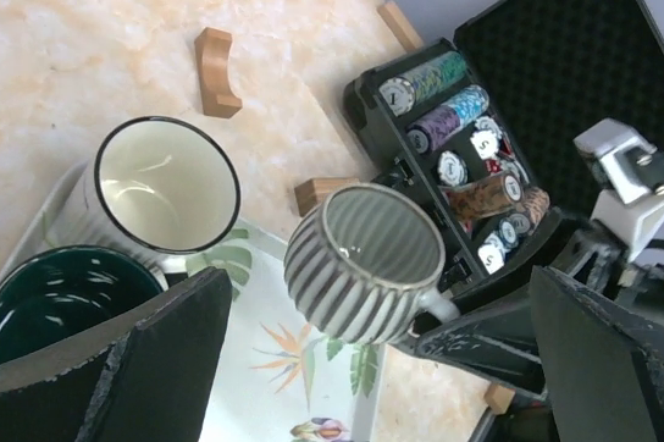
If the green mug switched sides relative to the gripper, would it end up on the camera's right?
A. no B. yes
B
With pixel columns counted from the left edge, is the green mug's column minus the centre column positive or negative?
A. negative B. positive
A
